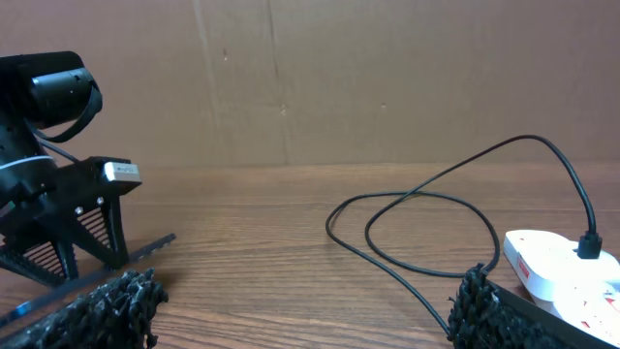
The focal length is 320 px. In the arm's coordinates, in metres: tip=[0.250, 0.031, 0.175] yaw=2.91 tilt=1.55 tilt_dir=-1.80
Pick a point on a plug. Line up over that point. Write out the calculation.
Plug: at (591, 241)
Spot straight below the gripper: below the image
Offset right in the image ~ 0.222 m
Offset up in the image ~ 0.138 m
Image right, in the arm's axes = (cos(yaw), sin(yaw)) = (cos(2.91), sin(2.91)) = (-0.973, 0.230)
Image up, in the arm's axes = (-sin(yaw), cos(yaw)) = (-0.230, -0.973)
Move = offset right * image right + offset up * image up = 0.222 * (-0.973, 0.230) + 0.138 * (-0.230, -0.973) = (-0.248, -0.083) m
New position = tip + move = (0.250, 0.031) + (-0.248, -0.083) = (0.002, -0.052) m
Length of the move = sqrt((-0.248)**2 + (-0.083)**2) = 0.262 m
Lined up before the move (within 0.02 m)? 0.262 >= 0.02, so no
